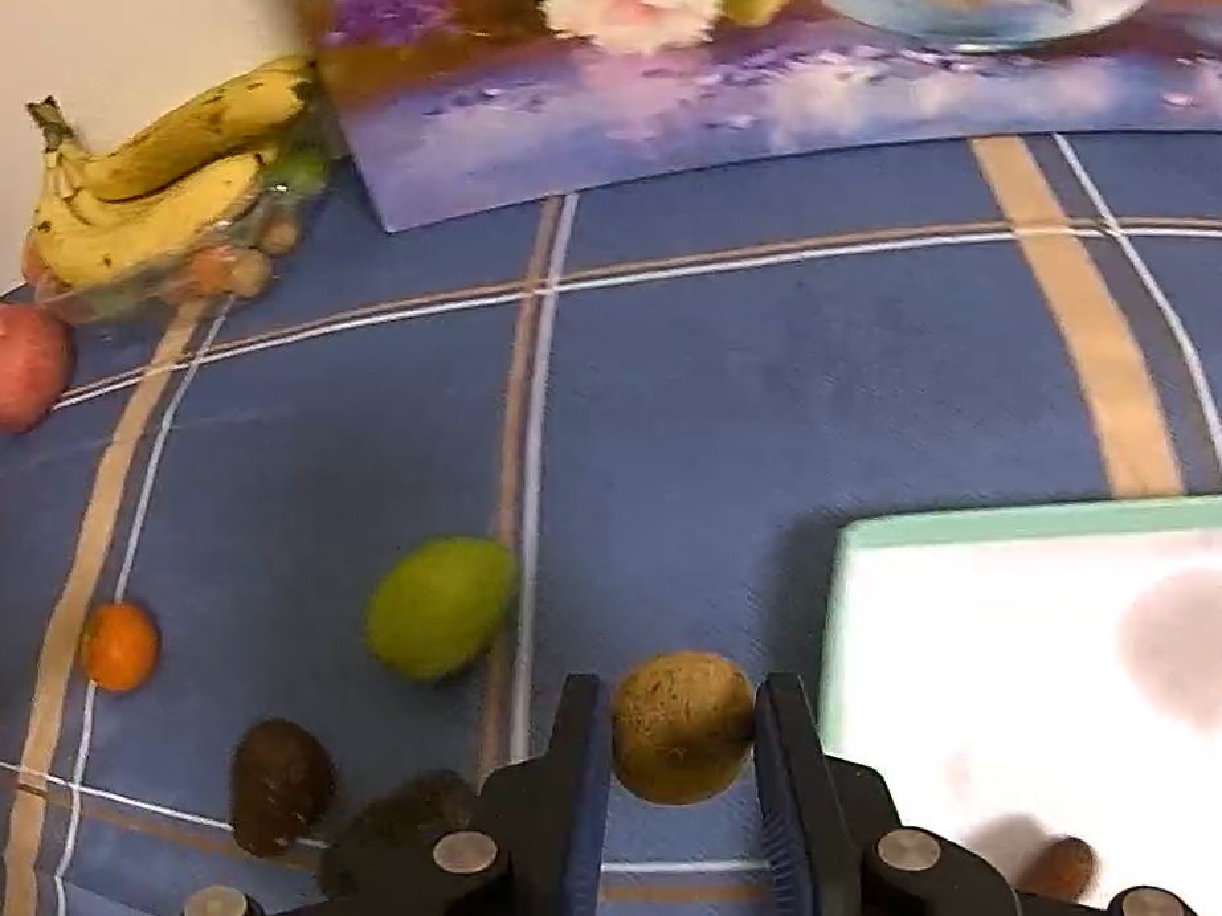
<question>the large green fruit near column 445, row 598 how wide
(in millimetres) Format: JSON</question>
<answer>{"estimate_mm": 37}</answer>
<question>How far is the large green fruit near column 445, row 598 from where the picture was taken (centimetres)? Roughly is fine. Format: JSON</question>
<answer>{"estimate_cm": 23}</answer>
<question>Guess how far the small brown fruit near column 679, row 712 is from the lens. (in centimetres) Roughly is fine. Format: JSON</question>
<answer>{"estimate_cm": 12}</answer>
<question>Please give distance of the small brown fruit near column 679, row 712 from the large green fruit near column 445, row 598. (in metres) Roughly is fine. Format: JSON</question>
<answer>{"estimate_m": 0.13}</answer>
